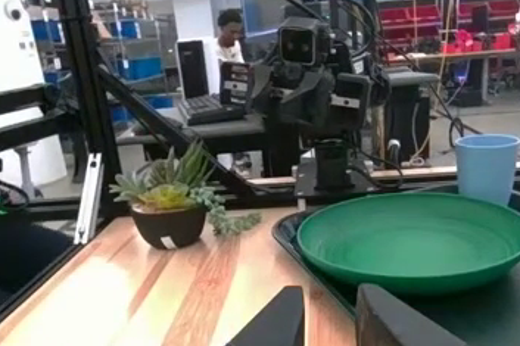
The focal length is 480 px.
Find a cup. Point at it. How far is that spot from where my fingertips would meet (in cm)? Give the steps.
Where the fingertips would meet: at (328, 304), depth ≈ 10.9 cm
Cup: at (486, 150), depth ≈ 59.3 cm
Ahead = object depth − fingertip depth = 59.3 − 10.9 = 48.4 cm
Right of the fingertips ≈ 24.6 cm
Down from the fingertips ≈ -10.9 cm
Distance = √(ahead² + right² + down²) = √(48.4² + 24.6² + (-10.9)²) = 55.4 cm
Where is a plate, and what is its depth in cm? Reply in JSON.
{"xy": [417, 243], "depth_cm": 58.0}
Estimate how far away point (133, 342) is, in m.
0.441
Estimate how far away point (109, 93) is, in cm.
71.4
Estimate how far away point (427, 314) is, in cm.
44.6
